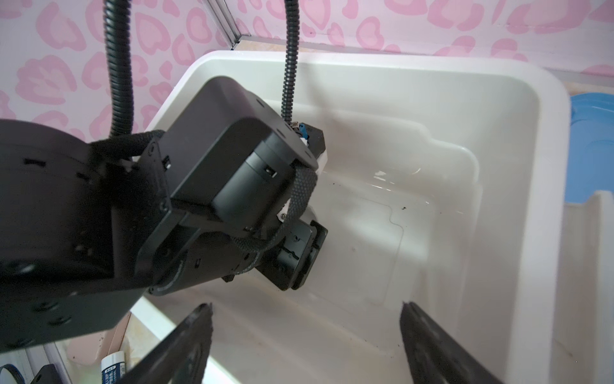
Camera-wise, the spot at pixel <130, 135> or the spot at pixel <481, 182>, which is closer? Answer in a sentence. The spot at pixel <130, 135> is closest.
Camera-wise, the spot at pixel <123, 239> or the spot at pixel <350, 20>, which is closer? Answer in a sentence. The spot at pixel <123, 239> is closest.
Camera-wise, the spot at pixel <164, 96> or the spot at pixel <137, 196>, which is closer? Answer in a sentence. The spot at pixel <137, 196> is closest.
